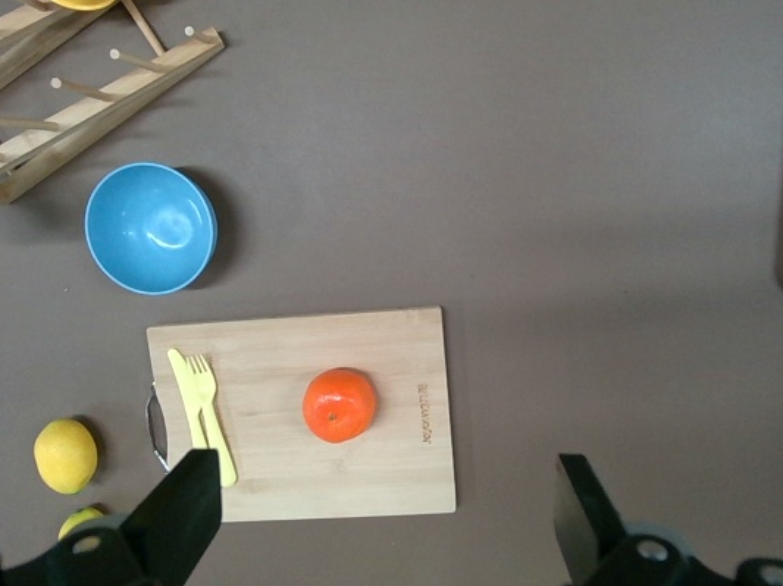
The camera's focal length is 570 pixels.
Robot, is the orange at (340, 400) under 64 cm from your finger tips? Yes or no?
yes
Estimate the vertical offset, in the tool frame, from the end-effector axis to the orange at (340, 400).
10.4 cm down
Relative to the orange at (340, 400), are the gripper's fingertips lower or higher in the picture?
lower
